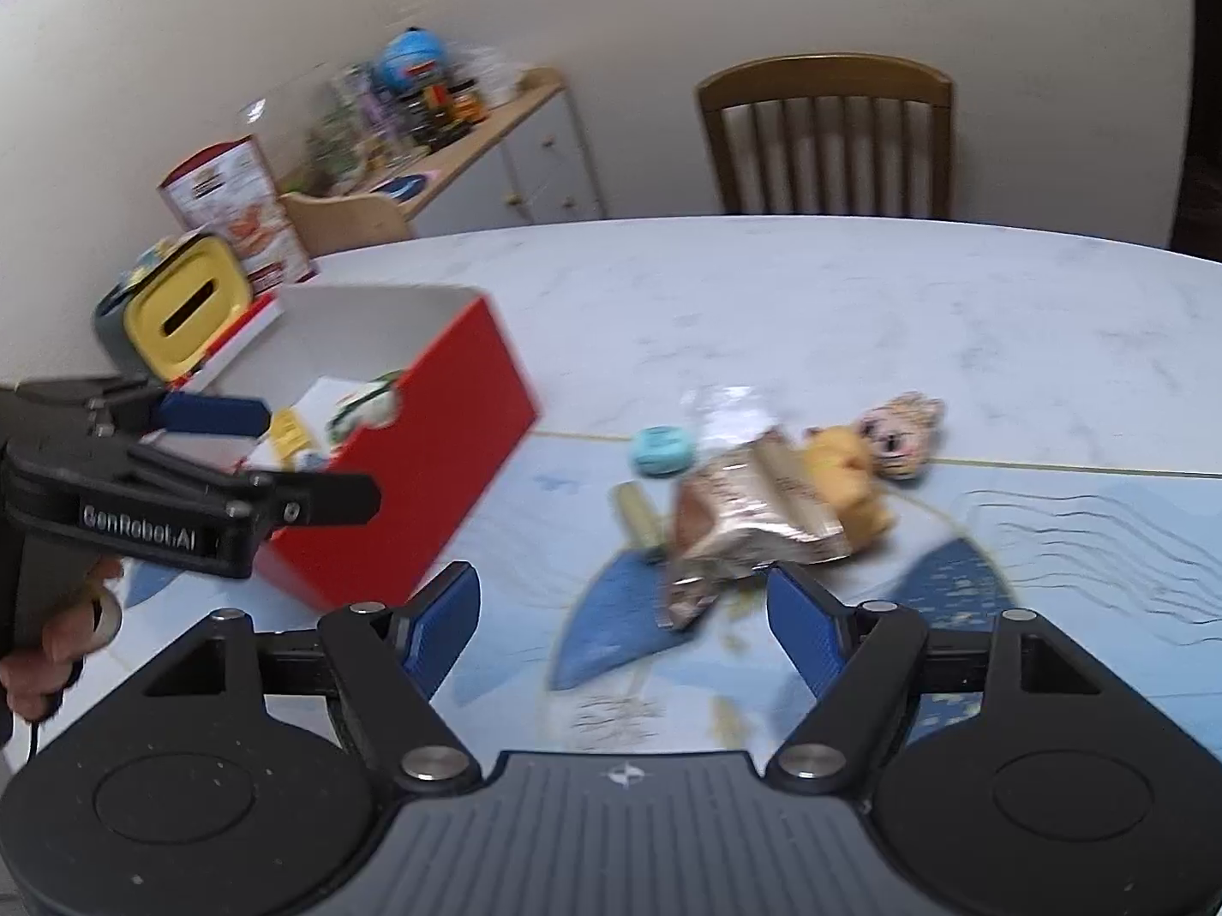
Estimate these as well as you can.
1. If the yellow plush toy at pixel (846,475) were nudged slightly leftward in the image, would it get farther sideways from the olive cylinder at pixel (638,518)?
no
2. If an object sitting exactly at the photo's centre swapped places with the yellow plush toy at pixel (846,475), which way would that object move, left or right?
right
